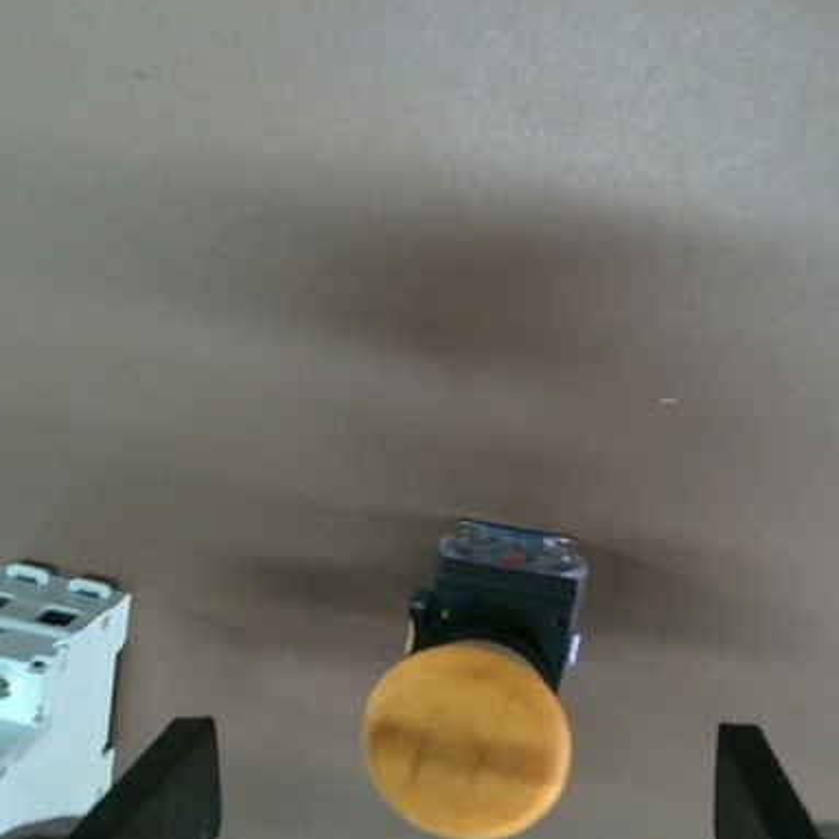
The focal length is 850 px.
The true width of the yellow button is 0.038 meters.
